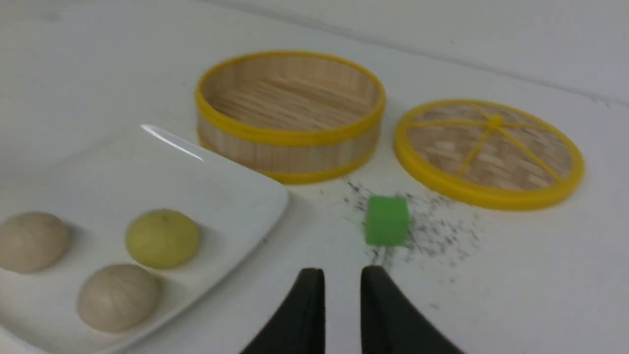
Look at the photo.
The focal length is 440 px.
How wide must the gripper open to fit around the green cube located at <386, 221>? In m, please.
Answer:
I'd put it at 0.040 meters.
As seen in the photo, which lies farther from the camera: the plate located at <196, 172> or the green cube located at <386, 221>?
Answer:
The plate is further away.
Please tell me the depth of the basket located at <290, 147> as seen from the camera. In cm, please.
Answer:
Depth: 44.6 centimeters.
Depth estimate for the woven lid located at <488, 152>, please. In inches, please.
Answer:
Depth: 19.5 inches.
